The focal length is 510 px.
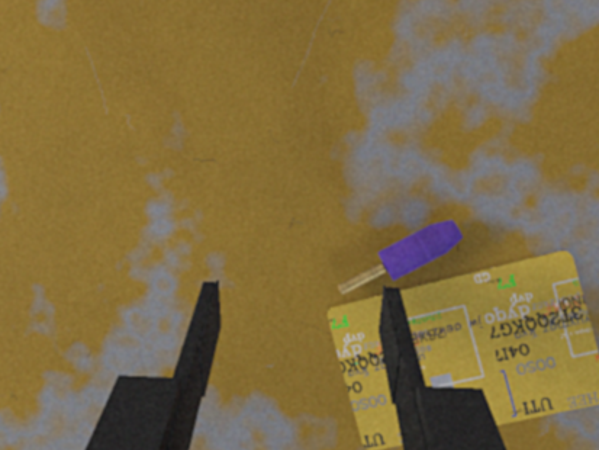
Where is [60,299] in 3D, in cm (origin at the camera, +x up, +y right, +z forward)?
(-2.9, -9.2, 19.5)

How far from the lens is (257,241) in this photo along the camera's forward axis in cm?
18.6

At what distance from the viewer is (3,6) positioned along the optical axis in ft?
0.61

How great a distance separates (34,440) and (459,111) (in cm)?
20.3

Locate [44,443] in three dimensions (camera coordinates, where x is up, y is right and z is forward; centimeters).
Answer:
(-8.6, -10.0, 20.1)

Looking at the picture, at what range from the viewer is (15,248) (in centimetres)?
19.5

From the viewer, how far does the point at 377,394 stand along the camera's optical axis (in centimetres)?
18.6

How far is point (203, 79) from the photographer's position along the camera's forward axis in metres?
0.18

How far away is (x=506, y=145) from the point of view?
0.576 feet

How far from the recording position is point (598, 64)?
17.0cm

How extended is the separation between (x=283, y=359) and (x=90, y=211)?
9.1cm

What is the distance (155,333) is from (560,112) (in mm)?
164

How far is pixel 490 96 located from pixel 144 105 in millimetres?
123

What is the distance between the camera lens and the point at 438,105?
0.18 meters

